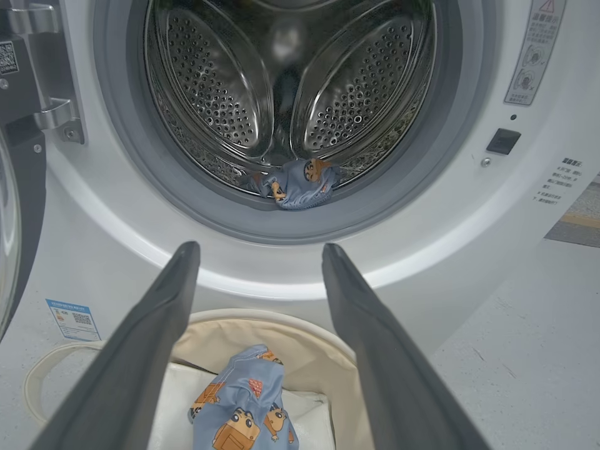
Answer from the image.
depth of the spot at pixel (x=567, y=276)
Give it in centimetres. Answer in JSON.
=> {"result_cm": 100.9}
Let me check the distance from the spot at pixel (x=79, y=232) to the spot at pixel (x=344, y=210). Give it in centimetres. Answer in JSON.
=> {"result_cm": 30.8}
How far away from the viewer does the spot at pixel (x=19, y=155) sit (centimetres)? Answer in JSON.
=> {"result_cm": 21.6}
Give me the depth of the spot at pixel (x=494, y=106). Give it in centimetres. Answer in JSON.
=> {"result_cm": 26.8}
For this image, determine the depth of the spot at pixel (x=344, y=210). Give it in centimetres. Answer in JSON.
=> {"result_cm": 35.7}
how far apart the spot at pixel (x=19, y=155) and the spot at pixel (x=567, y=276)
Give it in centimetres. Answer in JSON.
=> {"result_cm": 134.8}
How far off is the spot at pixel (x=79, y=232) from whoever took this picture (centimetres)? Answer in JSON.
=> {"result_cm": 32.7}
